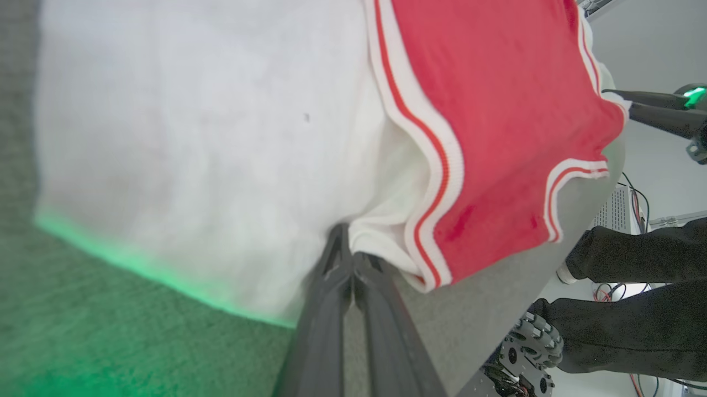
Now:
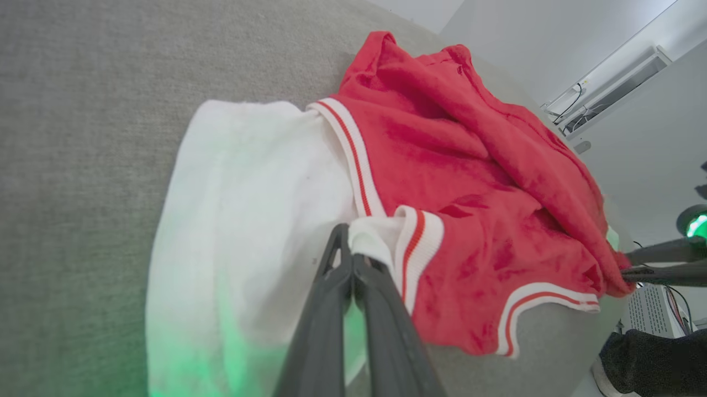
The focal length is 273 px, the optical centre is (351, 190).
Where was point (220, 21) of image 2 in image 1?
out of view
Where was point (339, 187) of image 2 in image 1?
[363, 31]
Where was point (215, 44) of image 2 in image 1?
out of view
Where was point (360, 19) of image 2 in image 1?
out of view
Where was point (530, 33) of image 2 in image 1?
out of view
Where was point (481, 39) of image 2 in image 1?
out of view
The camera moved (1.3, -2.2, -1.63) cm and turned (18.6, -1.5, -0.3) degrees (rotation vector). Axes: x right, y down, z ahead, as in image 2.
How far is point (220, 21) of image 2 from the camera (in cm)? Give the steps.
Match in image 1: out of view, so can't triangulate
Estimated depth ≈ 16.3 cm
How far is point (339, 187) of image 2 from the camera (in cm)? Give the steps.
Match in image 1: (363, 31)
Lens distortion: small
With the camera's turn undone = (363, 31) rotated by (-18.6, 1.5, 0.3) degrees = (369, 134)
Parallax in y = 134 - 187 = -53 px
Pixels from centre = 134 - 190 = -56 px
Depth = (focal length · move down - pixels from centre · move ahead) / parallax = (273 · (-2.2) - (-56) · (-1.63)) / (-53) = (-600.6 - 91.28) / (-53) = -691.88 / (-53) = 13.1 cm
